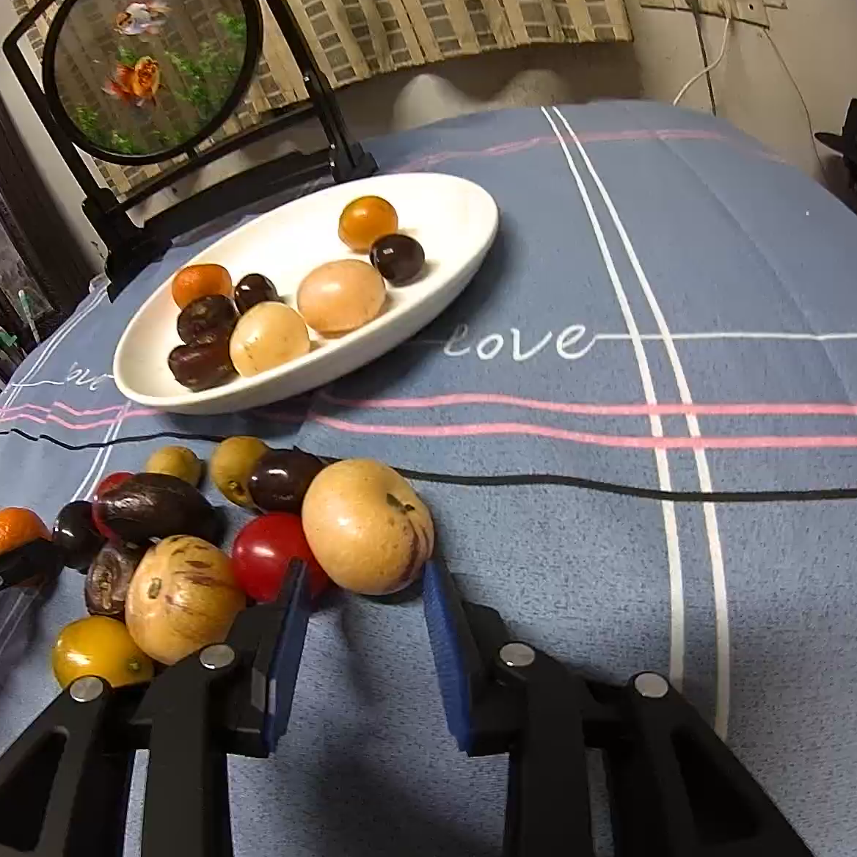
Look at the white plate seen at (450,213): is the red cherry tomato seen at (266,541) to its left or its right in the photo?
Left.
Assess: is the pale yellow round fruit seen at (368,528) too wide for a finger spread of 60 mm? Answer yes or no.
No.
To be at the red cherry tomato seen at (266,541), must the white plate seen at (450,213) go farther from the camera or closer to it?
Closer.
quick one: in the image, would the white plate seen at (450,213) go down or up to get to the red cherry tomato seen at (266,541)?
Down.
